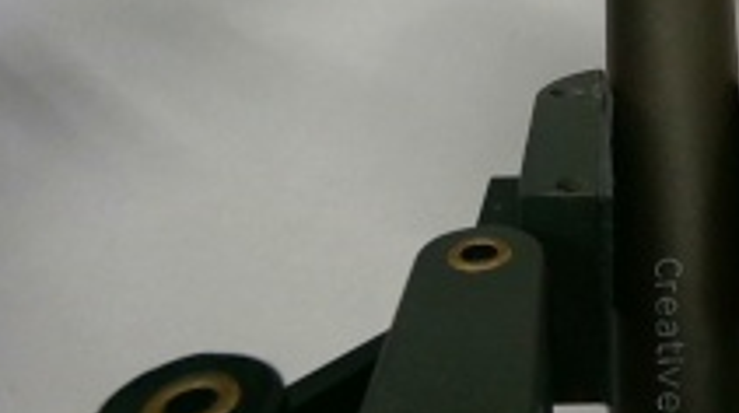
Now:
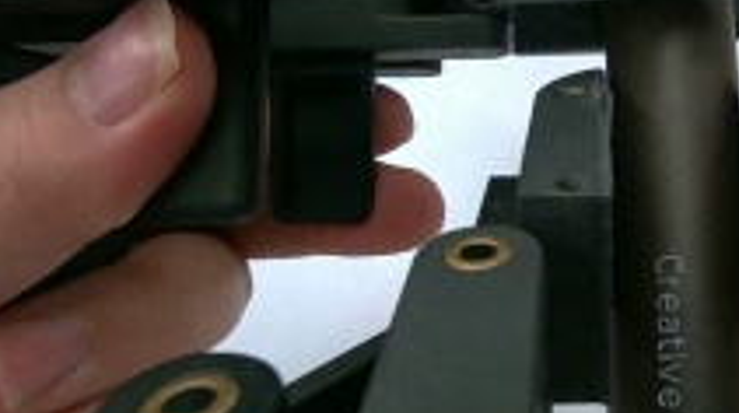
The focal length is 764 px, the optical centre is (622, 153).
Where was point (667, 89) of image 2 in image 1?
moved
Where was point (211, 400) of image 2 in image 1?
on the gripper
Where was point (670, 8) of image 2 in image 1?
moved
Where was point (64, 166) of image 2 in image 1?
out of view
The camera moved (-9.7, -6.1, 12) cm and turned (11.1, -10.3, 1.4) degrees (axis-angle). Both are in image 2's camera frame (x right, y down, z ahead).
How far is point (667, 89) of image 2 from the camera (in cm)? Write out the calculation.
In image 1: it moved, so can't triangulate
Estimated depth ≈ 9.7 cm
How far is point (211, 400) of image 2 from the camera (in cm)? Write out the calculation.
In image 1: it moves with the camera, so can't triangulate
Estimated depth ≈ 6.0 cm
